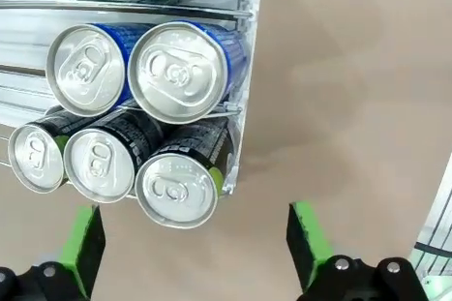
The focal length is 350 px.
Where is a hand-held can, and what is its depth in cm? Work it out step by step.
Pixel: (178, 187)
Edges: (152, 154), (223, 182)
Size in pixels = √((223 - 152)² + (182 - 154)²) = 76 px
Actual size ≈ 4.7 cm
Depth = focal length × actual size / size in pixels = 350 × 4.7 / 76 = 21.6 cm
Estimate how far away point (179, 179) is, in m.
0.206
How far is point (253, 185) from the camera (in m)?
0.331
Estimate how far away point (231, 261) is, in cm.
35.6
